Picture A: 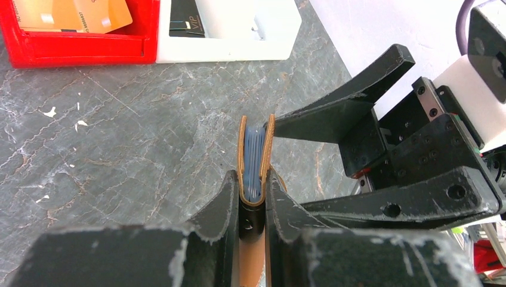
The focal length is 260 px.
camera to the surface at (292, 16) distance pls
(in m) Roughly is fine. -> 0.41
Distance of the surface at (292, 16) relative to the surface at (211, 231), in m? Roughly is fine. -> 0.42
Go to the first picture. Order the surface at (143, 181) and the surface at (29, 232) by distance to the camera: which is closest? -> surface at (29, 232)
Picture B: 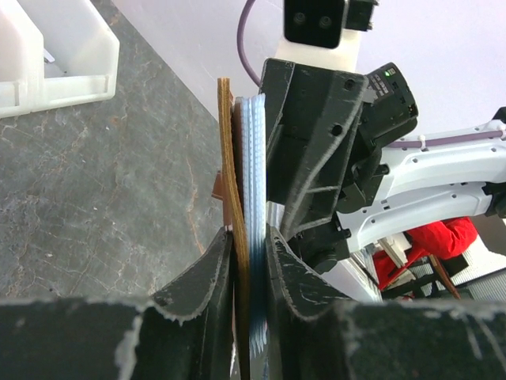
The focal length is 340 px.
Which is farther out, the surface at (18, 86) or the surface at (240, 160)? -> surface at (18, 86)
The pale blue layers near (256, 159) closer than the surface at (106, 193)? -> Yep.
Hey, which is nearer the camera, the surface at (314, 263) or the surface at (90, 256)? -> surface at (90, 256)
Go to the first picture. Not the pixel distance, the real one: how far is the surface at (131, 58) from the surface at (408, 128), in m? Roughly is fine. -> 0.26
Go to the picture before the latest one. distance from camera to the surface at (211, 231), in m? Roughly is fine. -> 0.07
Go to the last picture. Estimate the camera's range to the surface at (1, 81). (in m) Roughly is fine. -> 0.28
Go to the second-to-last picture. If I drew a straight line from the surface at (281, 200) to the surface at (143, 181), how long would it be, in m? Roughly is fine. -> 0.21
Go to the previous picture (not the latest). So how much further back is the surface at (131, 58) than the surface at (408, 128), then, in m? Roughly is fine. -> 0.07
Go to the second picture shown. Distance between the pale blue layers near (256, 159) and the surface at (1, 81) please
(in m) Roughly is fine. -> 0.28
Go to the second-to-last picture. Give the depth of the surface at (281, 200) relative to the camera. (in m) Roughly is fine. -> 0.10
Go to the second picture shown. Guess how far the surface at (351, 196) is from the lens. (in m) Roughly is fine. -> 0.35
